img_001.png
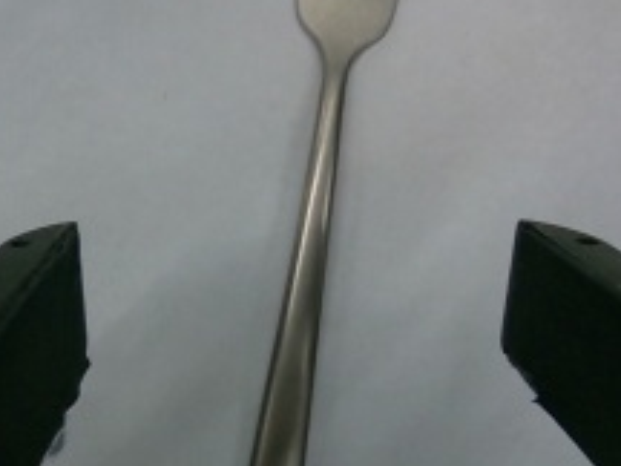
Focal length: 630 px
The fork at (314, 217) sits 13.9 cm from the camera.
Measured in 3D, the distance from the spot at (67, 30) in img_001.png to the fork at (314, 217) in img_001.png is 7.0 cm.
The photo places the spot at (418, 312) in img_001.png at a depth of 14.1 cm.
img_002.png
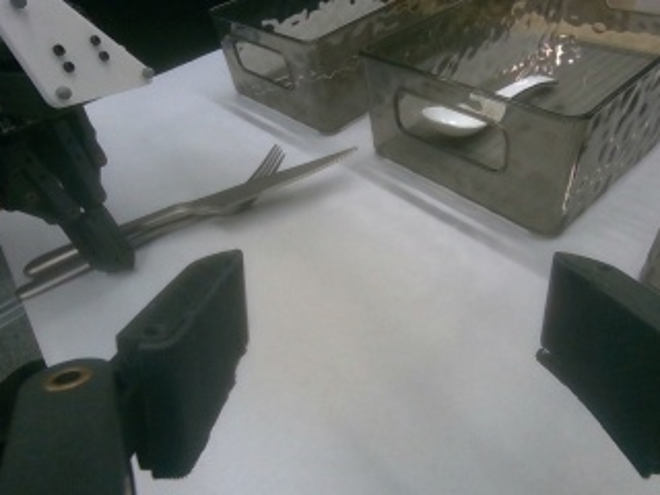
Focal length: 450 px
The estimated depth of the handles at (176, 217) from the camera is 31.5 cm.
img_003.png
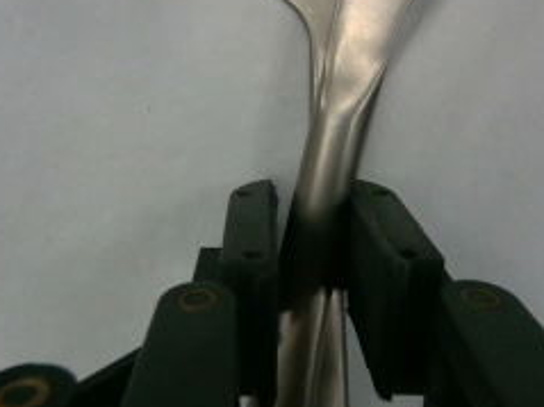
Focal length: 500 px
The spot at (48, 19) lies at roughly 10.4 cm from the camera.
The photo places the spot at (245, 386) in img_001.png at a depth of 13.6 cm.
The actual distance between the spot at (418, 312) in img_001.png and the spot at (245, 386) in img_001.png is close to 4.1 cm.
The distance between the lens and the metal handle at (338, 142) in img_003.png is 9.4 cm.
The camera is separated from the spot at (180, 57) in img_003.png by 10.5 cm.
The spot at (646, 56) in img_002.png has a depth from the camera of 37.0 cm.
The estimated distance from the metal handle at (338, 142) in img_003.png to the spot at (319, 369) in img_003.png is 4.3 cm.
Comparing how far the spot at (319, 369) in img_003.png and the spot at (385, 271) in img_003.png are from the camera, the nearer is the spot at (385, 271) in img_003.png.
